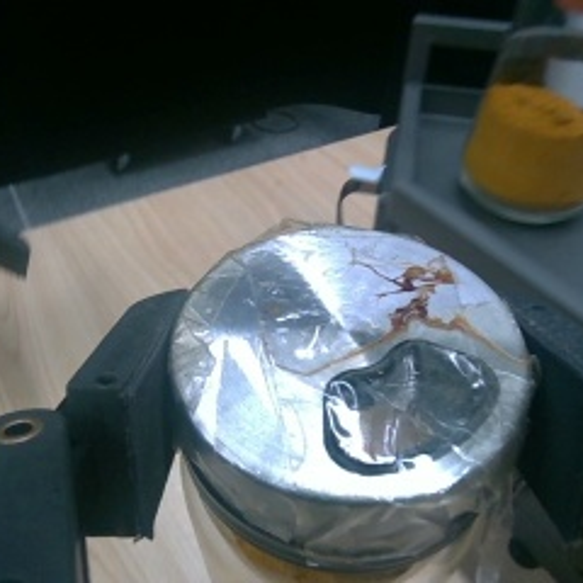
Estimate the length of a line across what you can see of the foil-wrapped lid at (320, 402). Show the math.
Physical size ≈ 4.9 cm
Endpoints: (176, 402), (528, 402)
Size in pixels = 528 - 176 = 352 px
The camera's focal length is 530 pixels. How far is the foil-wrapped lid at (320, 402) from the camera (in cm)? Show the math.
Depth = focal length × physical size / size in pixels = 530 × 4.9 / 352 = 7.4 cm
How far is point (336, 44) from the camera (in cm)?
158.8
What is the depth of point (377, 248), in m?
0.093
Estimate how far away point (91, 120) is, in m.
1.342
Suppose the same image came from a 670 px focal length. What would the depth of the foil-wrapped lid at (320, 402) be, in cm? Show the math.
Depth = focal length × physical size / size in pixels = 670 × 4.9 / 352 = 9.3 cm
